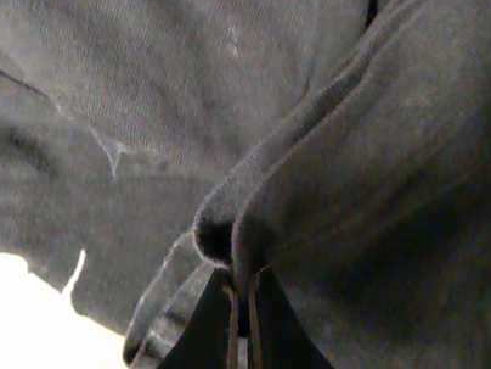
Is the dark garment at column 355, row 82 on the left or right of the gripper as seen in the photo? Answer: Right
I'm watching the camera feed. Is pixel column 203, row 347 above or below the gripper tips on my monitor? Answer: Below
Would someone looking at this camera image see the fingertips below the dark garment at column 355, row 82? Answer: Yes
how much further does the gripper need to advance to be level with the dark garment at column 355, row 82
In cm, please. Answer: Approx. 1.8 cm
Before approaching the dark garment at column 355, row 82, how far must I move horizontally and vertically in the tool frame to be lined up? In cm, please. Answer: Right 2.7 cm / up 4.7 cm
